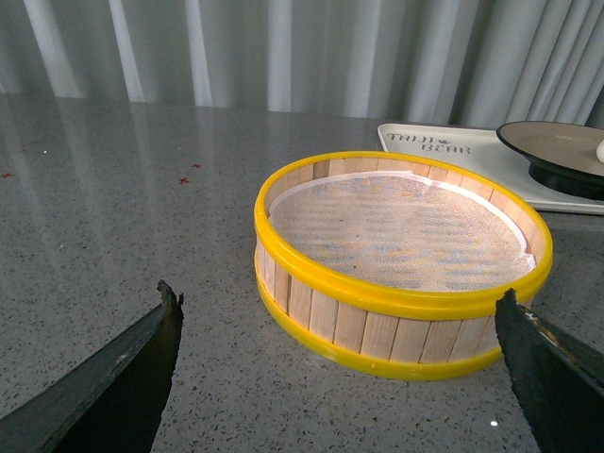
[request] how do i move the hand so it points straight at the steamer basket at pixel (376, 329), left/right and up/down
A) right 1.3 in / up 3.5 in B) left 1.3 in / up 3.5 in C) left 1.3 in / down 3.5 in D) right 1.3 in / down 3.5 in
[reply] D
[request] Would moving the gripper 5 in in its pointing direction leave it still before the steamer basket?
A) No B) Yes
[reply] A
